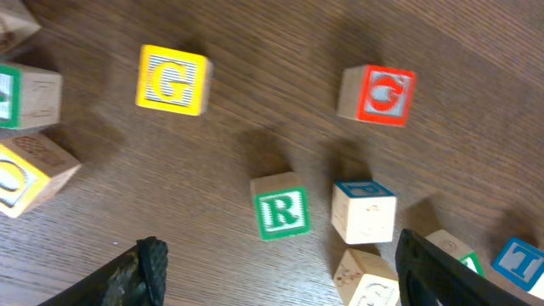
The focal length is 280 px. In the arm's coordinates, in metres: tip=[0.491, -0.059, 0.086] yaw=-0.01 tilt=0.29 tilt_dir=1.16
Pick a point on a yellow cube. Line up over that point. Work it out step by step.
Yellow cube: at (174, 79)
Spot straight below the gripper: (257, 190)
Gap right in the image ≈ -0.042 m
Gap up in the image ≈ 0.061 m
Image right, in the arm's axes = (cos(yaw), sin(yaw)) = (cos(-0.01), sin(-0.01)) = (1.000, -0.010)
Image up, in the arm's axes = (-sin(yaw), cos(yaw)) = (0.010, 1.000)
Move = gap right × image right + gap up × image up = -0.042 × (1.000, -0.010) + 0.061 × (0.010, 1.000) = (-0.041, 0.061) m
Goal = tip + move = (0.491, -0.059) + (-0.041, 0.061) = (0.450, 0.002) m
Length of the move = √((-0.041)² + 0.061²) = 0.073 m
Lined up before the move (within 0.02 m)? 0.073 ≥ 0.02, so no
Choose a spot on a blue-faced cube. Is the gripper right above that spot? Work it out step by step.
Blue-faced cube: at (363, 201)
Spot straight below the gripper: (257, 190)
Gap right in the image ≈ 0.063 m
Gap up in the image ≈ -0.007 m
Image right, in the arm's axes = (cos(yaw), sin(yaw)) = (cos(-0.01), sin(-0.01)) = (1.000, -0.010)
Image up, in the arm's axes = (-sin(yaw), cos(yaw)) = (0.010, 1.000)
Move = gap right × image right + gap up × image up = 0.063 × (1.000, -0.010) + (-0.007) × (0.010, 1.000) = (0.063, -0.008) m
Goal = tip + move = (0.491, -0.059) + (0.063, -0.008) = (0.554, -0.067) m
Length of the move = √(0.063² + (-0.008)²) = 0.064 m
Lined up (within 0.02 m)? 0.064 ≥ 0.02, so no
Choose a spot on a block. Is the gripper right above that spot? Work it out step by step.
Block: at (38, 166)
Spot straight below the gripper: (257, 190)
Gap right in the image ≈ -0.113 m
Gap up in the image ≈ 0.017 m
Image right, in the arm's axes = (cos(yaw), sin(yaw)) = (cos(-0.01), sin(-0.01)) = (1.000, -0.010)
Image up, in the arm's axes = (-sin(yaw), cos(yaw)) = (0.010, 1.000)
Move = gap right × image right + gap up × image up = -0.113 × (1.000, -0.010) + 0.017 × (0.010, 1.000) = (-0.113, 0.018) m
Goal = tip + move = (0.491, -0.059) + (-0.113, 0.018) = (0.378, -0.041) m
Length of the move = √((-0.113)² + 0.018²) = 0.114 m
Lined up (within 0.02 m)? 0.114 ≥ 0.02, so no
